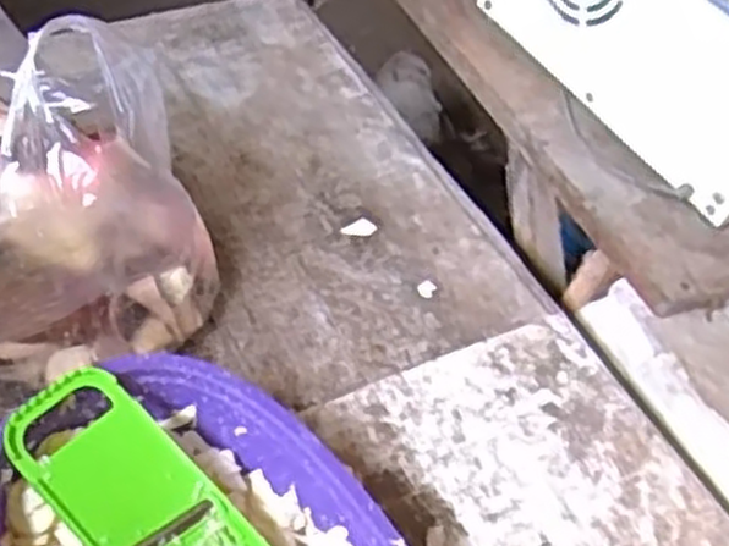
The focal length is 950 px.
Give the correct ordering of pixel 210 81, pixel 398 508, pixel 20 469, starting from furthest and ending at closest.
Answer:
pixel 210 81 → pixel 398 508 → pixel 20 469

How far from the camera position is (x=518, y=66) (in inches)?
36.36

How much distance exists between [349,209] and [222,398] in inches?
9.98

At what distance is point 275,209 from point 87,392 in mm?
275

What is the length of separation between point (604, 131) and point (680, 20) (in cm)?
12.1

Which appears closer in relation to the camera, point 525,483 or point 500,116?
point 525,483

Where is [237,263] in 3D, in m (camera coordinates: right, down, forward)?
(-0.099, -0.008, 0.738)

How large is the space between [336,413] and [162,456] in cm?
16.4

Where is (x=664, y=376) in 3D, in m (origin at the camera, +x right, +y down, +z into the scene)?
(0.219, 0.080, 0.773)

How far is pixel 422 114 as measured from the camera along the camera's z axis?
1471 mm

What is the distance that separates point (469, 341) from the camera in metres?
0.75

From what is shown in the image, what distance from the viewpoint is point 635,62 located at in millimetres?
846

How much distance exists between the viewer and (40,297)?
0.55 meters

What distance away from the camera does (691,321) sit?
0.79m

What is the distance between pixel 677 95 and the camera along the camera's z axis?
0.82 metres

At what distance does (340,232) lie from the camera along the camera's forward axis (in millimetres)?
780

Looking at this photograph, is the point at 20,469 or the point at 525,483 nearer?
the point at 20,469

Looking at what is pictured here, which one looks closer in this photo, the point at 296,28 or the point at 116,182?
the point at 116,182

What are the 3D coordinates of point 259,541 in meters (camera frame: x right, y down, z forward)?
(-0.060, 0.156, 0.544)

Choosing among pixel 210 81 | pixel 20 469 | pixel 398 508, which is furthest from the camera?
pixel 210 81

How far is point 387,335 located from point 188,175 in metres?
0.21

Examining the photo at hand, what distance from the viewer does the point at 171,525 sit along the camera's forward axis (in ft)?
1.72

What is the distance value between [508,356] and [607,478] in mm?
110
